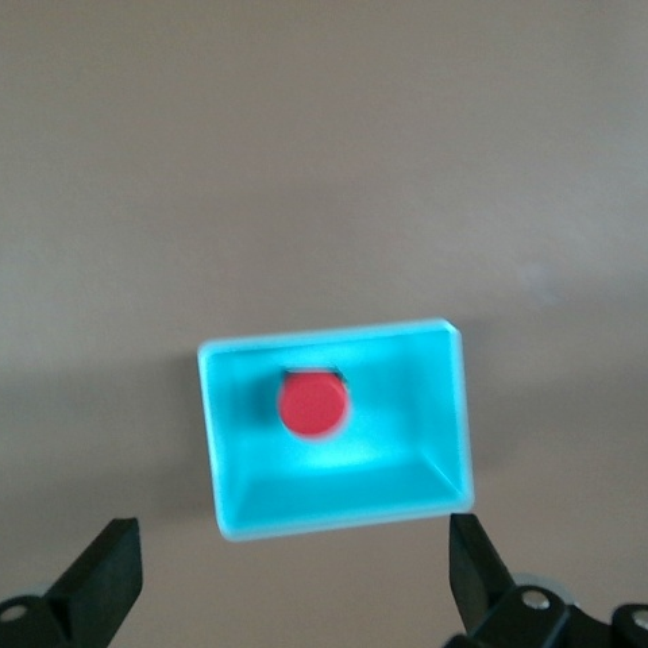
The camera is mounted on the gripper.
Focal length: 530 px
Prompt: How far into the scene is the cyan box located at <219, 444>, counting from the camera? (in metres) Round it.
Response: Roughly 0.30 meters.

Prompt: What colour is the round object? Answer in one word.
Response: Red

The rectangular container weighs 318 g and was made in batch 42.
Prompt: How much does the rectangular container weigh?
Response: 318 g

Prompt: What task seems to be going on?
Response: Placing or picking an object from a container

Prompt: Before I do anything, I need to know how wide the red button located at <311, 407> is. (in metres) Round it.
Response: My estimate is 0.04 meters.

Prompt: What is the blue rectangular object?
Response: It is a shallow open box or tray.

